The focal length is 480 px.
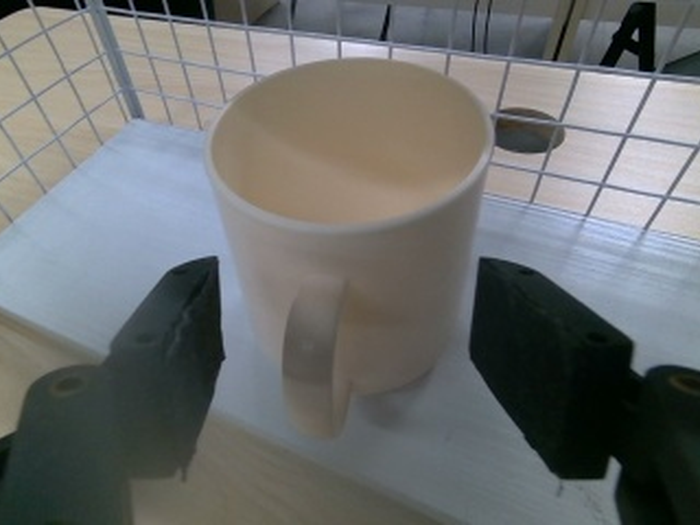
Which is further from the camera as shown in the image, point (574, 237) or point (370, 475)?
point (574, 237)

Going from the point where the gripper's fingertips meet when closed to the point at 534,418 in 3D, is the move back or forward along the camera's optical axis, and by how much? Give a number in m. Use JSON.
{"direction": "back", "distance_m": 0.028}

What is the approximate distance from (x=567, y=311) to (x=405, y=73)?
0.102 metres

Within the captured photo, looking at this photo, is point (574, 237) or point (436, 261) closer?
point (436, 261)

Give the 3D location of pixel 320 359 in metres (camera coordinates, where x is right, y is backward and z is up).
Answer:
(-0.007, -0.106, -0.022)

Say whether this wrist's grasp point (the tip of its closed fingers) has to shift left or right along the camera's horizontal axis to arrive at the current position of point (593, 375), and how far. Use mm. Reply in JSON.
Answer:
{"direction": "right", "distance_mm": 37}

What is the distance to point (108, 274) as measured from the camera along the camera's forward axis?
221mm

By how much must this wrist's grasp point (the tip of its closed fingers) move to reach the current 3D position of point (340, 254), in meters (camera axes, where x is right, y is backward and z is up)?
(-0.001, -0.001, 0.008)

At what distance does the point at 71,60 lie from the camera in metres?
0.409

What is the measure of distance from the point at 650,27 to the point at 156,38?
0.705 meters

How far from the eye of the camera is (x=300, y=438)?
0.168 m

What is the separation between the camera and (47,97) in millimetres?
365

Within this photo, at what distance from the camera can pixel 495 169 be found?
0.913 feet

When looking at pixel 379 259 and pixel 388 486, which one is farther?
pixel 388 486

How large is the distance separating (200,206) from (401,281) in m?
0.161

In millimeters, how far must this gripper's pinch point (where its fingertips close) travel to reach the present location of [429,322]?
47

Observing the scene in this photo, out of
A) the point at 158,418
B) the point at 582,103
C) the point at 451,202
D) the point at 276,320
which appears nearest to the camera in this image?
the point at 158,418

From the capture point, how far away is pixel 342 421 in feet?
0.481

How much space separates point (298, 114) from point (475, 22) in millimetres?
1623

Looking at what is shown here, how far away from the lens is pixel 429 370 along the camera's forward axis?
0.183 m

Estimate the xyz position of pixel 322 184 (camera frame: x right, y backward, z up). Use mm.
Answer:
(-11, -183, 30)

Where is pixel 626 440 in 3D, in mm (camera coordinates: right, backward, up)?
(40, -73, -26)

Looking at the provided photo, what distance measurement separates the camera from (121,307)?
208 millimetres

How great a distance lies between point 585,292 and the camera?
0.679 feet

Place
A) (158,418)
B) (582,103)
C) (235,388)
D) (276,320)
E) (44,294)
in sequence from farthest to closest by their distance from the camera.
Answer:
(582,103), (44,294), (235,388), (276,320), (158,418)

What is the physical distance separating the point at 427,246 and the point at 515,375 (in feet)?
0.133

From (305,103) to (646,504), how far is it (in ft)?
0.467
